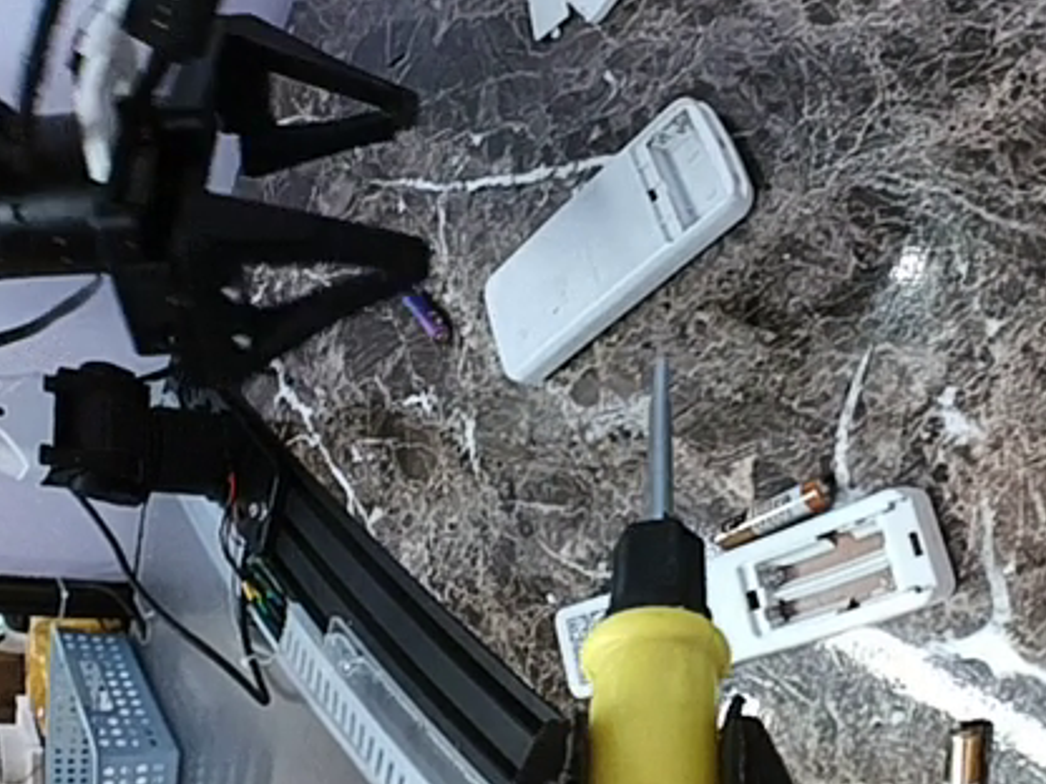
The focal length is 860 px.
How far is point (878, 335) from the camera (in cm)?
26.5
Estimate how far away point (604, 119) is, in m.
0.367
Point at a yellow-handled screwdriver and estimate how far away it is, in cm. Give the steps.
Location: (655, 657)
Opposite edges: (589, 638), (722, 638)
Apparent size = 722 - 589 = 133 px
True size: about 1.6 cm
Distance = focal length * true size / apparent size = 860 * 1.6 / 133 = 10.3 cm
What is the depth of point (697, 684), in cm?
9.3
